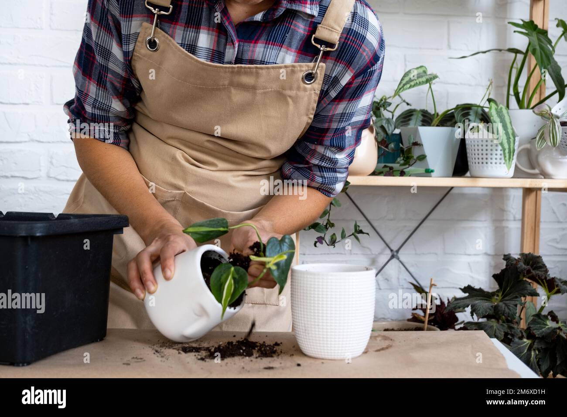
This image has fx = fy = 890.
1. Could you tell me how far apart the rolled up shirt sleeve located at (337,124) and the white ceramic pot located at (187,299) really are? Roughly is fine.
About 50cm
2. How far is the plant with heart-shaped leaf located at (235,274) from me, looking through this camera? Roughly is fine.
About 115cm
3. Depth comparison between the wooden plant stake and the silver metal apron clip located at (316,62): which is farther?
The wooden plant stake
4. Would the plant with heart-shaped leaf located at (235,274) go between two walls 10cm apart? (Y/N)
N
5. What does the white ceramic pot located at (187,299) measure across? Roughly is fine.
About 13cm
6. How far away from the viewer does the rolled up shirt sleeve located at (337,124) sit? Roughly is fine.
About 155cm
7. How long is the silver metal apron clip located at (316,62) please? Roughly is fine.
About 7cm
